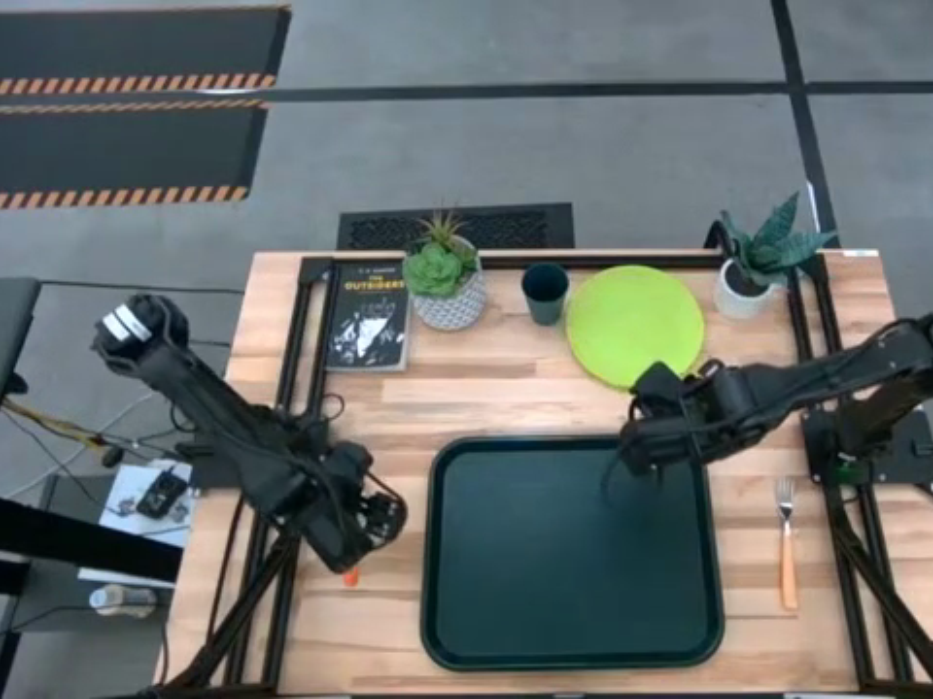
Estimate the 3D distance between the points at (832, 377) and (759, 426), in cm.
9.0
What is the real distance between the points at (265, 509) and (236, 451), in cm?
7.3
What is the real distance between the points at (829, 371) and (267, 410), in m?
0.75
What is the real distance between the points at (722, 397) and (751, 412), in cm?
3.2
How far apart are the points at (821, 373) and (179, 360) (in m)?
0.68
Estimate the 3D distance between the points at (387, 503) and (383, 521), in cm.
2.4
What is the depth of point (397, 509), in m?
0.85
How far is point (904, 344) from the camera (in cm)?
62.4
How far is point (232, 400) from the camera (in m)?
0.83
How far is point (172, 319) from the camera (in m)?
0.70
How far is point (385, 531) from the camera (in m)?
0.85
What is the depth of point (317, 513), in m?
0.74
